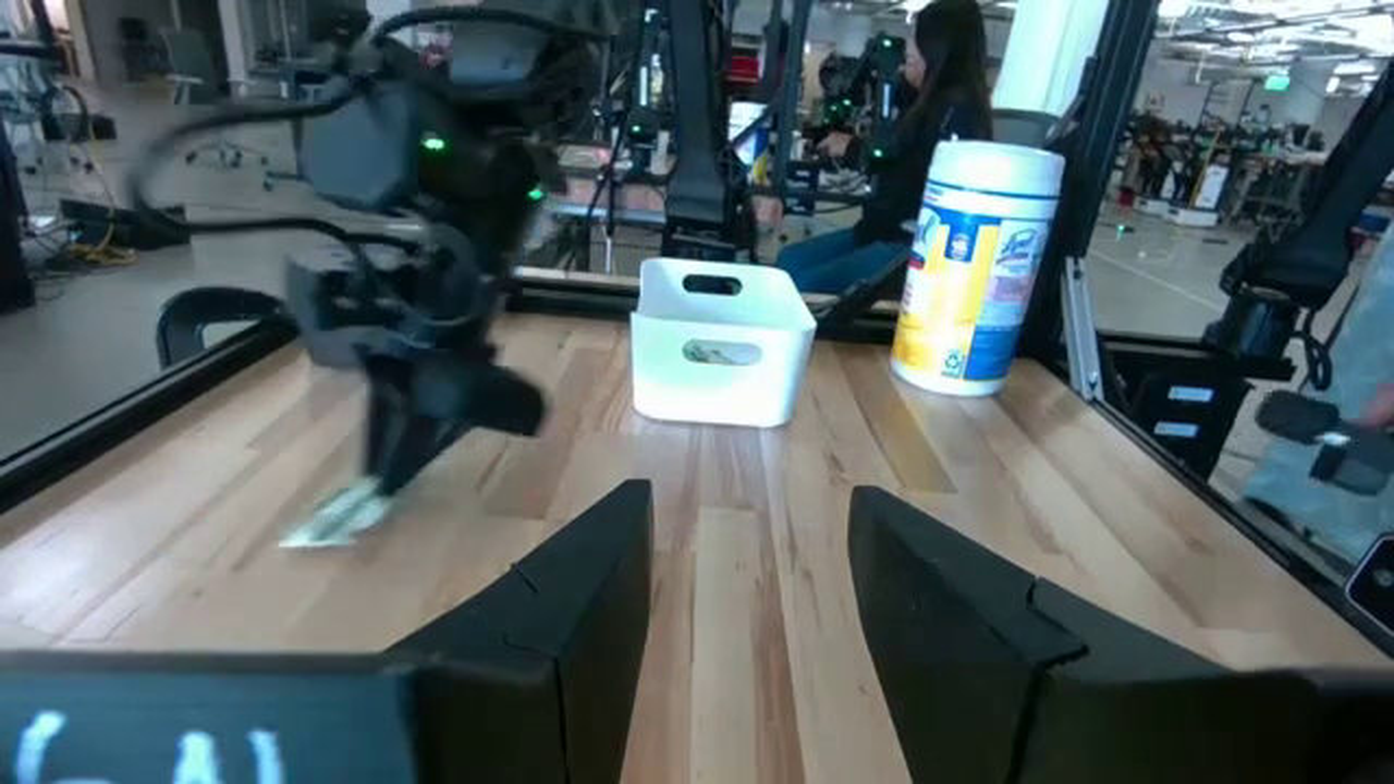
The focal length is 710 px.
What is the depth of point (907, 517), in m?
0.093
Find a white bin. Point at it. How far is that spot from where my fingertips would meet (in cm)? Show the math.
Where the fingertips would meet: at (767, 522), depth ~ 11.0 cm
White bin: at (756, 340), depth ~ 51.2 cm
Forward = object depth - fingertip depth = 51.2 - 11.0 = 40.2 cm
Right of the fingertips ~ 3.0 cm
Down from the fingertips ~ -6.1 cm
Straight-line distance = sqrt(forward**2 + right**2 + down**2) = sqrt(40.2**2 + 3.0**2 + (-6.1)**2) = 40.8 cm
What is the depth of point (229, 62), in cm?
434.1
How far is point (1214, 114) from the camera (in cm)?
398.5
